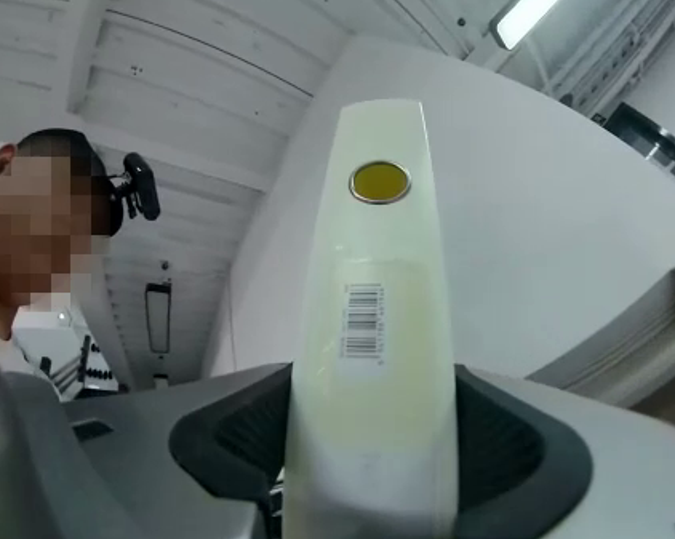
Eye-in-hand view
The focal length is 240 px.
<question>Okay, pixel (458,66) versus pixel (560,328): which one's closer to the camera?</question>
<answer>pixel (560,328)</answer>
<question>Would you say pixel (455,75) or pixel (243,250) is farther from the camera?</question>
<answer>pixel (243,250)</answer>
<question>Camera-wise, pixel (370,29) or pixel (346,432), which is closer?</question>
<answer>pixel (346,432)</answer>
<question>Is pixel (432,362) nearer than 12 centimetres to the camera or not? Write 1 for yes and 0 for no.</question>
<answer>1</answer>
<question>Estimate, in the real 3D scene, the distance from pixel (455,75) to pixel (560,328). I need it in cm. No need to be exact.</question>
<answer>62</answer>
